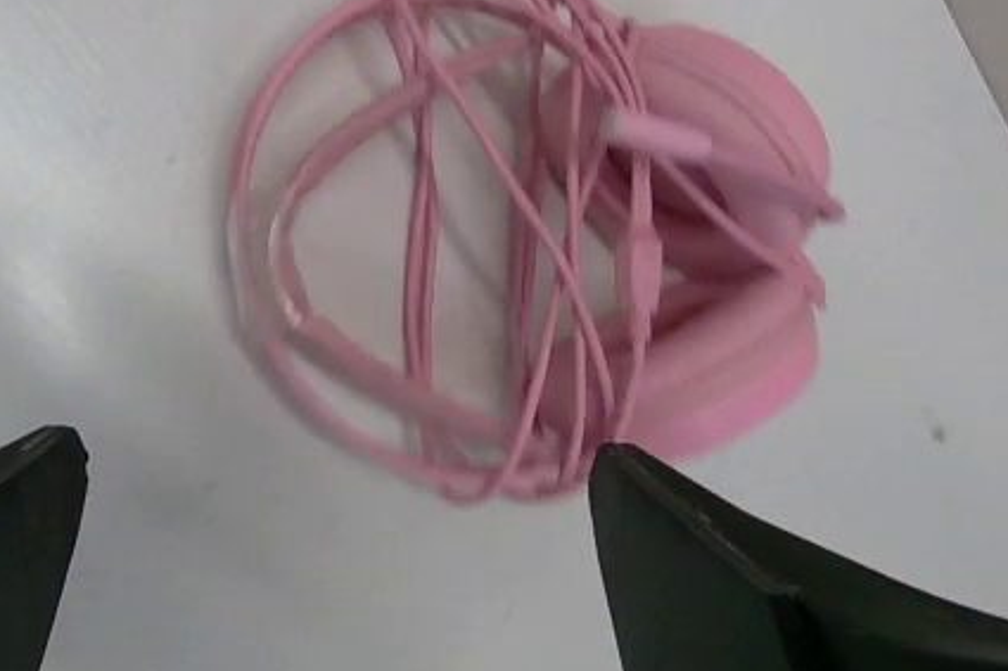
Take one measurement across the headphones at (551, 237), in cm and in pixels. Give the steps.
Physical span ≈ 21.4 cm
Endpoints: (302, 38), (772, 414)
Span in the image = √((772 - 302)² + (414 - 38)²) = 602 px
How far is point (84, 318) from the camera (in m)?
0.314
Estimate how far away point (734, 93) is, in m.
0.304
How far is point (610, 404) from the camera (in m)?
0.320
